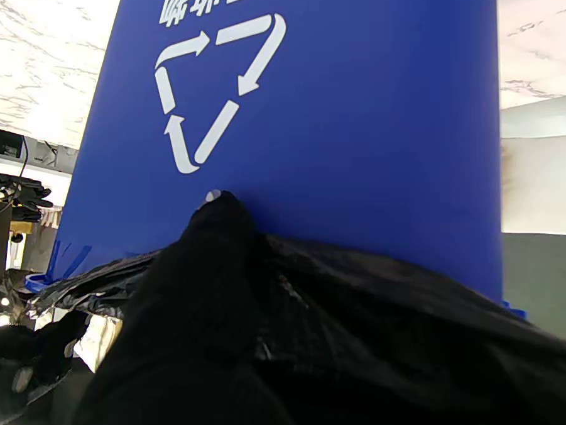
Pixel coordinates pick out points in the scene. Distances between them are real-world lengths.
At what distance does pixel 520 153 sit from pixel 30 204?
1846mm

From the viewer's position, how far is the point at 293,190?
14.4cm

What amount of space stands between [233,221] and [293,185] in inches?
1.45

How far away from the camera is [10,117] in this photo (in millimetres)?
685

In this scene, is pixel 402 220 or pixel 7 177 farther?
pixel 7 177

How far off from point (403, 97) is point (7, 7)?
0.428 m

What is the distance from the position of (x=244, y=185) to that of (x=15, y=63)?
491 millimetres

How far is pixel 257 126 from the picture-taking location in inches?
6.54

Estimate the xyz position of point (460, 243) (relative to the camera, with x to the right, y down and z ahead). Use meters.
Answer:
(0.054, 0.010, 0.105)

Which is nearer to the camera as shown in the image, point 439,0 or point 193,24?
point 439,0

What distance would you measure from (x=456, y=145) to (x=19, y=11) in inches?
17.48

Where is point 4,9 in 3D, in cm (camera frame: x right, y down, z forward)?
(-28.2, -20.6, 34.7)

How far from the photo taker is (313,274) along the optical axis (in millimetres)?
103

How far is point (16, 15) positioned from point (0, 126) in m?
0.529

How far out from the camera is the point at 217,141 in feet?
0.586

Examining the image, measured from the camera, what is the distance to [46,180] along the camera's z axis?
1361 mm

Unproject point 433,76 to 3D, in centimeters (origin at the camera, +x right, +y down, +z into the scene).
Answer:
(4.8, -4.3, 11.0)

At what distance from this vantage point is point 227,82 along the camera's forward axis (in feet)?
0.613

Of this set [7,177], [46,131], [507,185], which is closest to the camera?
[507,185]

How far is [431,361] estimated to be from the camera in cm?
8.5

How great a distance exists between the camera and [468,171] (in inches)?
4.15

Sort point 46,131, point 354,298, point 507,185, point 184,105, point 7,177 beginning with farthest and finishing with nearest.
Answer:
1. point 7,177
2. point 46,131
3. point 507,185
4. point 184,105
5. point 354,298

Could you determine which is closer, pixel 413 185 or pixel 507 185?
pixel 413 185
